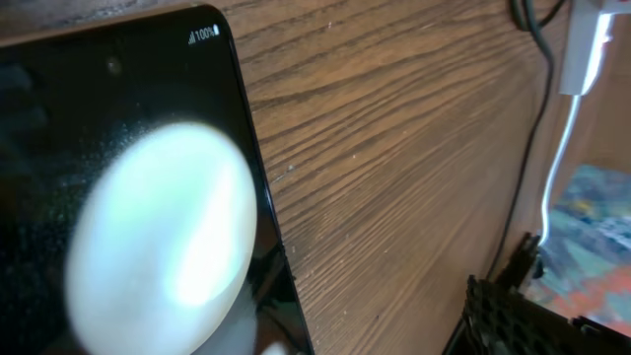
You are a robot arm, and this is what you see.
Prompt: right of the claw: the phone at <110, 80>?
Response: No.

